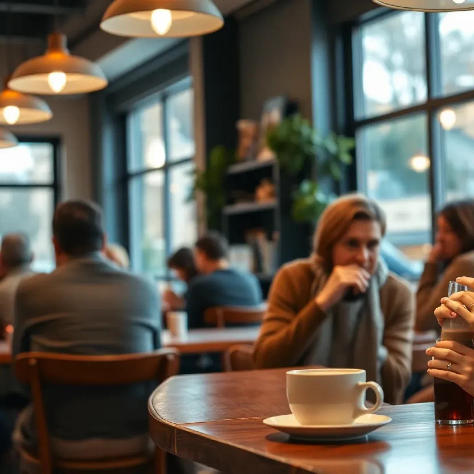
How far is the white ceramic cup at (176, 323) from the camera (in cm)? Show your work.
Opposite edges: (177, 311), (177, 338)
Actual span ~ 12.4 cm
Apparent span = 338 - 311 = 27 px
Focal length ~ 850 px
Distance from the camera = focal length * actual span / apparent span = 850 * 12.4 / 27 = 390.4 cm
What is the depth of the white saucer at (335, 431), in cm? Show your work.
Opposite edges: (263, 422), (391, 421)
Actual span ~ 16.8 cm
Apparent span = sqrt((391 - 263)**2 + (422 - 421)**2) = 128 px
Distance from the camera = focal length * actual span / apparent span = 850 * 16.8 / 128 = 111.6 cm
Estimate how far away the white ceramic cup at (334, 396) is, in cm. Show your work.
Opposite edges: (286, 396), (383, 396)
Actual span ~ 12.9 cm
Apparent span = 383 - 286 = 97 px
Distance from the camera = focal length * actual span / apparent span = 850 * 12.9 / 97 = 113.0 cm
